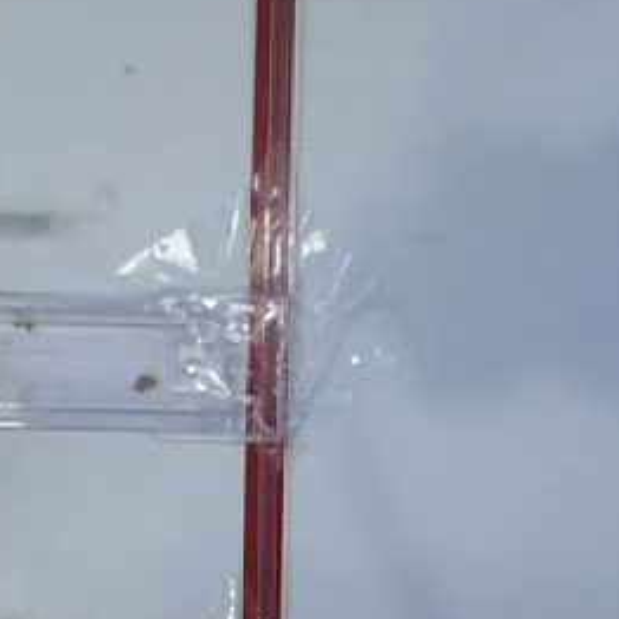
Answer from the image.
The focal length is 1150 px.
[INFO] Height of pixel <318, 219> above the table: 0.000 metres.
